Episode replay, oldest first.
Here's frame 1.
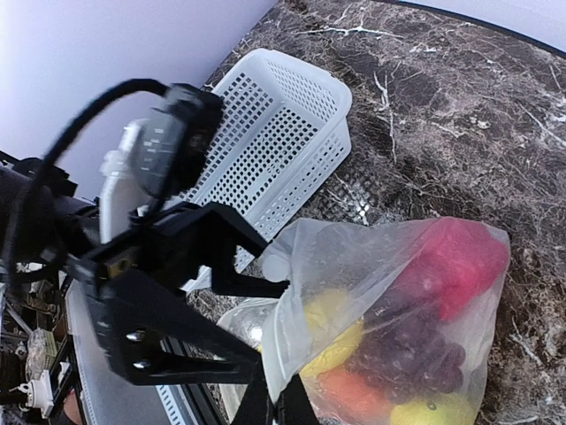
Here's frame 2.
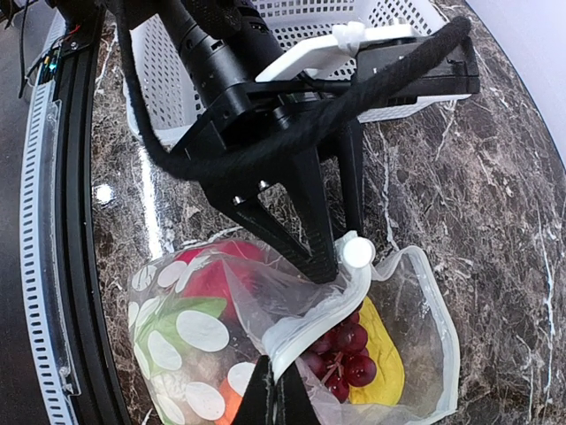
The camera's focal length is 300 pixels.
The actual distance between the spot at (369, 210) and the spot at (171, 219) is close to 8.5 inches.
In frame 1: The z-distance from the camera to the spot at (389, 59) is 16.3 inches.
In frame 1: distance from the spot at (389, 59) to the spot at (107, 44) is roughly 25.1 inches
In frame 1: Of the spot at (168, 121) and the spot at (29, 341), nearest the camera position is the spot at (168, 121).
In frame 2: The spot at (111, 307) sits 11.4 inches from the camera.
